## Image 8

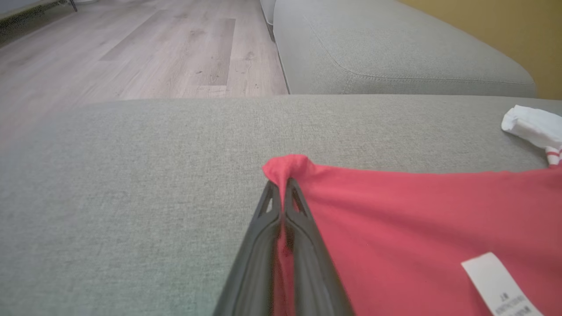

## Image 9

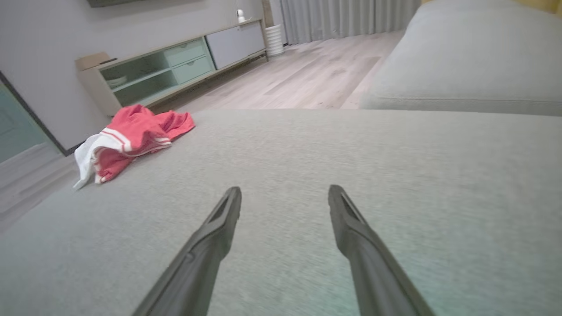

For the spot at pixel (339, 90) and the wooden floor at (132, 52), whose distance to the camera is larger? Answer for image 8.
The wooden floor at (132, 52)
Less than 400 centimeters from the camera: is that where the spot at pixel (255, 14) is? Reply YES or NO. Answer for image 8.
YES
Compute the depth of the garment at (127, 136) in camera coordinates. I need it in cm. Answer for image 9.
~38.5 centimeters
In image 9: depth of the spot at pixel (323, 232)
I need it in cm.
~16.6 centimeters
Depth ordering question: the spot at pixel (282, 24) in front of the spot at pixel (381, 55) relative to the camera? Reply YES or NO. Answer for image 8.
NO
